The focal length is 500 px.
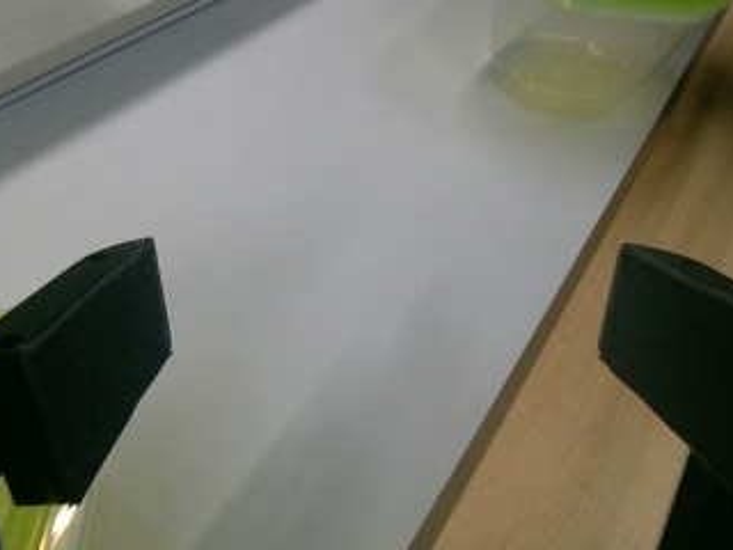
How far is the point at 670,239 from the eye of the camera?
0.692 ft

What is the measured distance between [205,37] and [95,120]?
0.083 metres

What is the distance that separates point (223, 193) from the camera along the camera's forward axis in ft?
0.667

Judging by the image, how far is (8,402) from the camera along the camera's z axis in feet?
0.203

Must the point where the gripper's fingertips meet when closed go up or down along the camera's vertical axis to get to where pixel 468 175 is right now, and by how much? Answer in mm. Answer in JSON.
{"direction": "up", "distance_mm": 46}

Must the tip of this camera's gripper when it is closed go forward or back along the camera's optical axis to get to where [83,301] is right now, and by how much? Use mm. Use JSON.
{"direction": "back", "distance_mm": 40}

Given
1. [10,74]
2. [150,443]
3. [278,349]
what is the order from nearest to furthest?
[150,443]
[278,349]
[10,74]

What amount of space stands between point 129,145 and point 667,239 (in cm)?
23.5

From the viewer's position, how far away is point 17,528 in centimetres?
10.9

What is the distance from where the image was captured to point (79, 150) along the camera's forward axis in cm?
21.3

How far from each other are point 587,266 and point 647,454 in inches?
2.92

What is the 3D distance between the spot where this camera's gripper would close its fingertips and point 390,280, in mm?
73

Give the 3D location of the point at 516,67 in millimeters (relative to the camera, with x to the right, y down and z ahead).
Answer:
(79, -110, 266)

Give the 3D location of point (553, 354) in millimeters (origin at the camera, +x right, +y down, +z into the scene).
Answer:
(68, 29, 183)

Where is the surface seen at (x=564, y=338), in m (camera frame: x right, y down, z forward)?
(0.074, 0.023, 0.187)

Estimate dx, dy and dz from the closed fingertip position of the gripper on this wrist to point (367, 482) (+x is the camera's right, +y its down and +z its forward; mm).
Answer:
(-6, 57, 30)

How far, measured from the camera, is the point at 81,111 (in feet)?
0.746

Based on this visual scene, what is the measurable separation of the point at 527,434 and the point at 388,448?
4.9 centimetres

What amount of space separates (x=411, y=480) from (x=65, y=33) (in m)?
0.261

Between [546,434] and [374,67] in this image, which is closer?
[546,434]

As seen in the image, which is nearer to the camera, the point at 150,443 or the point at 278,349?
the point at 150,443

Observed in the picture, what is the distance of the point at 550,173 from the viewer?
0.225m

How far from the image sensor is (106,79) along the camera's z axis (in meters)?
0.243

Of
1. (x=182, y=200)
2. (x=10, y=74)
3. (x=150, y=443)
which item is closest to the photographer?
(x=150, y=443)

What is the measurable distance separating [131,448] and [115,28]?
0.215m

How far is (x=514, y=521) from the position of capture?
0.148 metres

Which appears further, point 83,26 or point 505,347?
point 83,26
